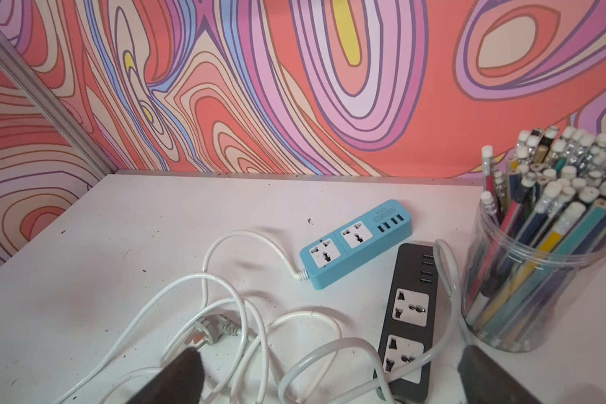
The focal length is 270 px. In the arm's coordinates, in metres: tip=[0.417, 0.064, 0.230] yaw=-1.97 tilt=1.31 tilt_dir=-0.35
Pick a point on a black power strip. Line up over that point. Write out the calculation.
Black power strip: at (410, 321)
Where the gripper would land: below the image
Gap right in the image ≈ 0.052 m
Gap up in the image ≈ 0.101 m
Image right, in the arm's axes = (cos(yaw), sin(yaw)) = (cos(-1.97), sin(-1.97)) = (-0.389, -0.921)
Image up, in the arm's axes = (-sin(yaw), cos(yaw)) = (0.921, -0.389)
Move = gap right * image right + gap up * image up = 0.052 * (-0.389, -0.921) + 0.101 * (0.921, -0.389) = (0.073, -0.087) m
Target = tip + move = (0.417, 0.064) + (0.073, -0.087) = (0.490, -0.023) m
Distance to move = sqrt(0.073^2 + (-0.087)^2) = 0.114 m
Lined up to begin with (within 0.02 m)? 0.114 >= 0.02, so no
